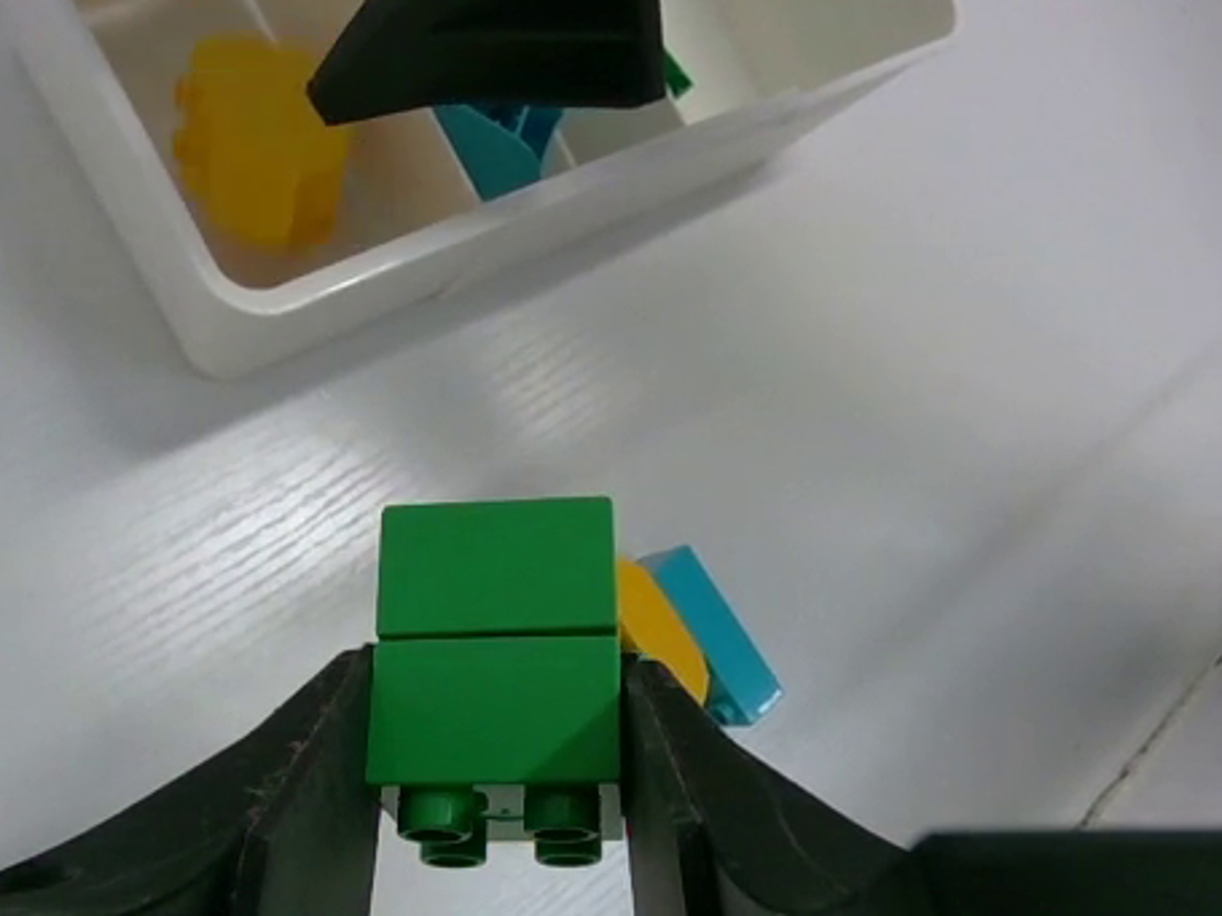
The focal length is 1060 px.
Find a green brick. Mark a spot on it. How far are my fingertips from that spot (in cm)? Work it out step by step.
Where the fingertips would meet: at (502, 677), depth ≈ 14.9 cm
Green brick: at (482, 565), depth ≈ 13.7 cm
Forward = object depth − fingertip depth = 13.7 − 14.9 = -1.2 cm
Right of the fingertips ≈ -0.2 cm
Down from the fingertips ≈ -1.6 cm
Total distance = √(forward² + right² + down²) = √((-1.2)² + (-0.2)² + (-1.6)²) = 2.0 cm
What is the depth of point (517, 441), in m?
0.370
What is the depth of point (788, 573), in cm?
41.2
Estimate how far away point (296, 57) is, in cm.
29.9
